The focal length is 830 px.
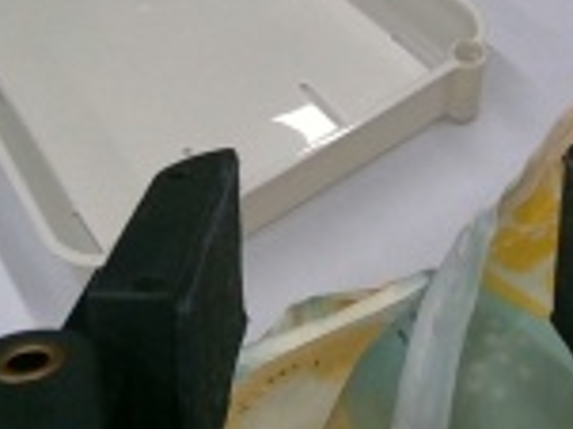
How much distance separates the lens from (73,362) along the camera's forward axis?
0.068 metres

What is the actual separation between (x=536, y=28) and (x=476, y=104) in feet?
0.238

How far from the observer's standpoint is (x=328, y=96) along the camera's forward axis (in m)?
0.382

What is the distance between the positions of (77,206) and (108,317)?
29.4 cm

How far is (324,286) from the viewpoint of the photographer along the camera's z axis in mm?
327

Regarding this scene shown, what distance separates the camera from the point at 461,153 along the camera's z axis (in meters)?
0.360

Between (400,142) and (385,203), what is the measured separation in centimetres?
3.0

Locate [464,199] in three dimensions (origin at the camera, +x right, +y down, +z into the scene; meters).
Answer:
(0.076, -0.007, 0.346)

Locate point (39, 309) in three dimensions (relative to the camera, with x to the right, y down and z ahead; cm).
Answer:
(-9.6, 3.7, 33.3)

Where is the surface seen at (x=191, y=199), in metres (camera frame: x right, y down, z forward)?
(-0.010, -0.002, 0.091)

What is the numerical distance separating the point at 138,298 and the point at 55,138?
325 millimetres

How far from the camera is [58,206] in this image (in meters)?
0.351

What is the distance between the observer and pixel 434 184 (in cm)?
35.2

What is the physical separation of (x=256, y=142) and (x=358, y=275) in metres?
0.081

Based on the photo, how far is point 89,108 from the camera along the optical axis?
1.278 feet

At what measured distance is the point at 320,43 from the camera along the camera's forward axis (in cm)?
40.2

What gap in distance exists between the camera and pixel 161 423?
75 millimetres

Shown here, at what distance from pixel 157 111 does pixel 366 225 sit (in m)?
0.114
